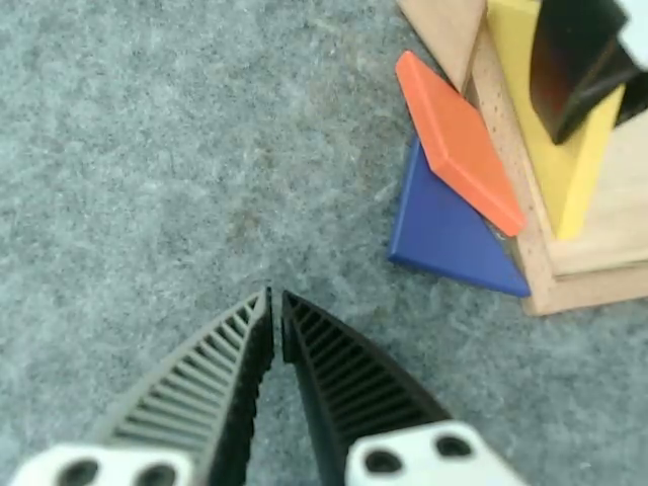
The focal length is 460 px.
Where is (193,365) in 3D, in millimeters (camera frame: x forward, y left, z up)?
(98, 25, -27)

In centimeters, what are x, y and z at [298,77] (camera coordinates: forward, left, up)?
(15.4, 0.5, 5.4)

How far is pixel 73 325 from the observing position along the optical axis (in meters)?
0.134

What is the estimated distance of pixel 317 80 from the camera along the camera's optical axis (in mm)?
154

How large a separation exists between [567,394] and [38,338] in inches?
6.26

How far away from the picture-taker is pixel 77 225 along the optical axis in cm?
13.9

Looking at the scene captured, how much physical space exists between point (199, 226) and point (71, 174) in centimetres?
4.3

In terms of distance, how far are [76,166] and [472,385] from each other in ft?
0.455

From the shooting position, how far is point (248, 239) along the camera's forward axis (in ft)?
0.465

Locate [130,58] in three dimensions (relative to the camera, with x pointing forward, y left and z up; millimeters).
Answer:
(152, 60, 59)

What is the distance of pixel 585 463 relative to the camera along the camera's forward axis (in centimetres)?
14.2

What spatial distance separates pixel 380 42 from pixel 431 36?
0.057 ft

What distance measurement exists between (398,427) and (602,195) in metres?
0.117

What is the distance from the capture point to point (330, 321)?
11.4 centimetres

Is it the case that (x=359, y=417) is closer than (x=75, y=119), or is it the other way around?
(x=359, y=417)

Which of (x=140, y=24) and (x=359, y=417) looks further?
(x=140, y=24)

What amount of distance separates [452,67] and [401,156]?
0.035m

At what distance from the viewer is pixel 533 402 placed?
0.466 feet

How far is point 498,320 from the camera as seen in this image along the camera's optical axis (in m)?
0.145

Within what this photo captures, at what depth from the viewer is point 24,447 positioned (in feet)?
0.416
